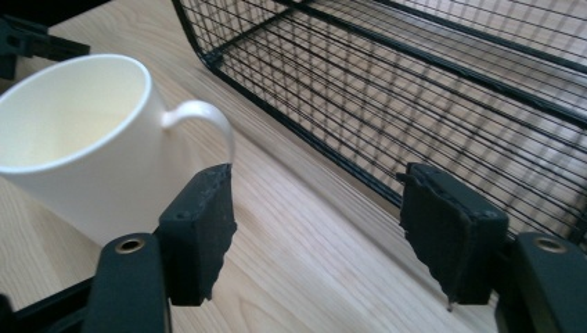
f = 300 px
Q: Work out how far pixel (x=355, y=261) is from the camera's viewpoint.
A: ~6.8 in
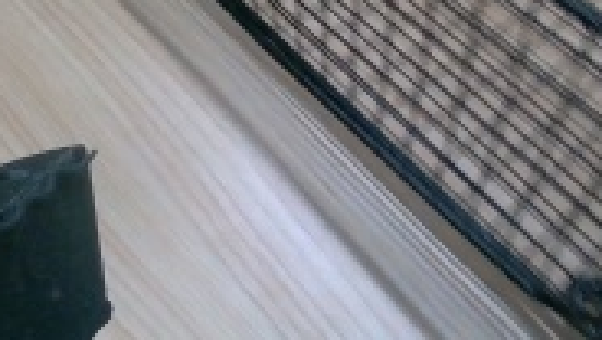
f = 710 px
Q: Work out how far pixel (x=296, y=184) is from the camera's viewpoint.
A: ~9.0 in
